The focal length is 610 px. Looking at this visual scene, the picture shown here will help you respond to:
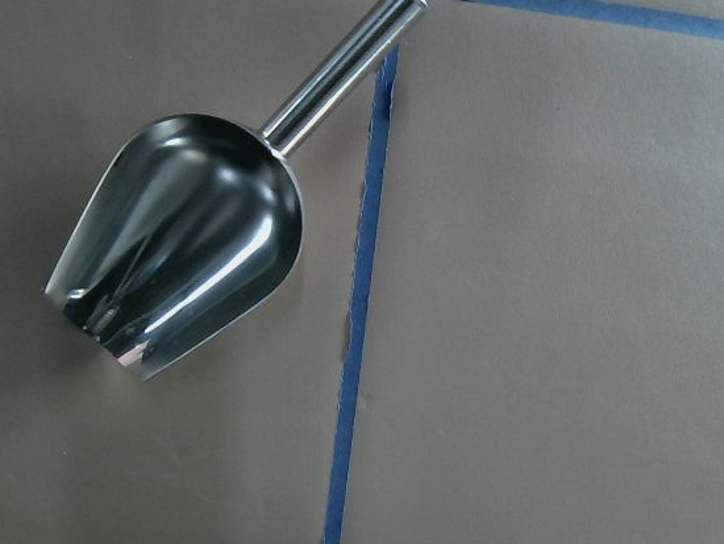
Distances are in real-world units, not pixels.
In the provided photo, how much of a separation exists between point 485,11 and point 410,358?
0.632 feet

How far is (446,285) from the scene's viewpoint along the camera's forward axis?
0.340 metres

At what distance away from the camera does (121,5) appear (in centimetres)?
31.5

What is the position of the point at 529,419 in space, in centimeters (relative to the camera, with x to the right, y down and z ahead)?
(9.8, 8.6, 35.2)

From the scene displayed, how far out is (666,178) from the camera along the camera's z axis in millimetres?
337

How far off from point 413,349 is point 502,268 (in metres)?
0.068

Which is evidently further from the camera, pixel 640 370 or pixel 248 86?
pixel 640 370

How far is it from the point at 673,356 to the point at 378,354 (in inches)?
6.79

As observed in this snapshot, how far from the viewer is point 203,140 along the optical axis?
11.47 inches

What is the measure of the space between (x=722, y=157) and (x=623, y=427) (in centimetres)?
16.4

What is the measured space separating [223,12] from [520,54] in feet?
0.518

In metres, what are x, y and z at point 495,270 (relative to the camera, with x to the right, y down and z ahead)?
(0.075, -0.001, 0.340)

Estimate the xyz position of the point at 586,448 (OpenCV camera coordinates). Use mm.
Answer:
(132, 104, 355)

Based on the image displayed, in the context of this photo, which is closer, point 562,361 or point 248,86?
point 248,86

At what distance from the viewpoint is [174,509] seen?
0.350m

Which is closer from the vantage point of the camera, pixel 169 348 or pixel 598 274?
pixel 169 348

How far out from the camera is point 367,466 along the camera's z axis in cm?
35.1

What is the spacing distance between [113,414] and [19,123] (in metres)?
0.163

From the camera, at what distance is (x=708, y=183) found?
1.110 ft

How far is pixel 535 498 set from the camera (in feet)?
1.174

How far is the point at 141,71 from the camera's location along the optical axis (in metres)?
0.319
